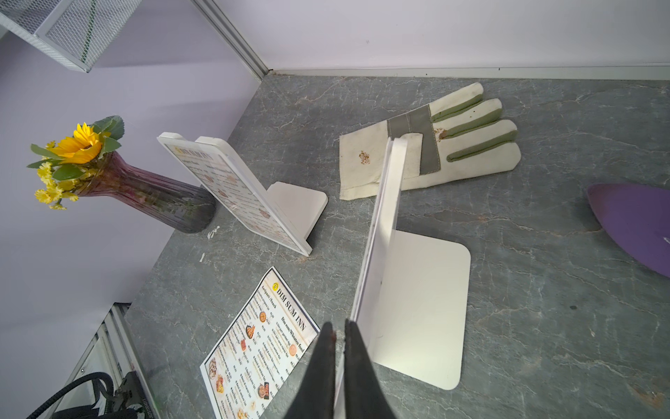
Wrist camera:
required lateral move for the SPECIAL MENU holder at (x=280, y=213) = left
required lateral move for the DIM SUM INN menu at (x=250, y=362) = left
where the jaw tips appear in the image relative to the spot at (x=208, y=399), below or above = above
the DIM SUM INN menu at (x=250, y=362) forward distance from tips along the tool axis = 0.16m
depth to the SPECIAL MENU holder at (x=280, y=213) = 0.31m
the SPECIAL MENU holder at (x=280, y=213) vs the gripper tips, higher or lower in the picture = higher
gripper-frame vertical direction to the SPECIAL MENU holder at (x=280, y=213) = down
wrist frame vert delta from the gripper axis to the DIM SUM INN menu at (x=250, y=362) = 0.28m down
